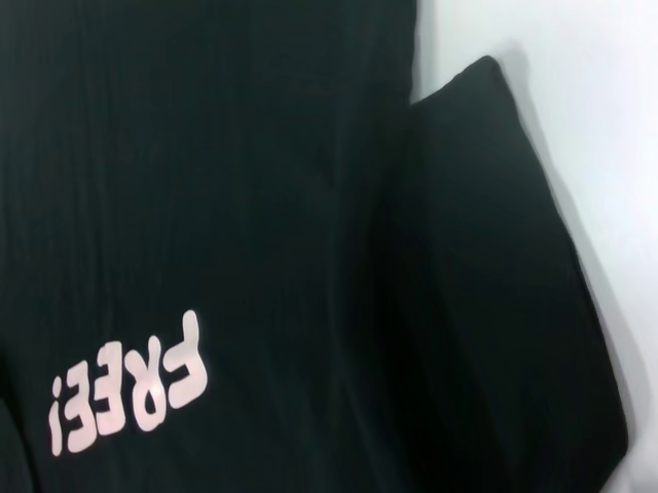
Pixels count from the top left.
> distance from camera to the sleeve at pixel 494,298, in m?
0.216 meters.
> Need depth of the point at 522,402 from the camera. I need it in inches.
8.1 inches.
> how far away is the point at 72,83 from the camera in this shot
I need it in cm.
46.8 centimeters.
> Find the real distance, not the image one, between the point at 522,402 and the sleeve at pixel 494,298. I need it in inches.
1.4 inches.
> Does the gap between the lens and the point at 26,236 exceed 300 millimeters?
Yes.
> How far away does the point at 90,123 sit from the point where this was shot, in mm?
439 millimeters.
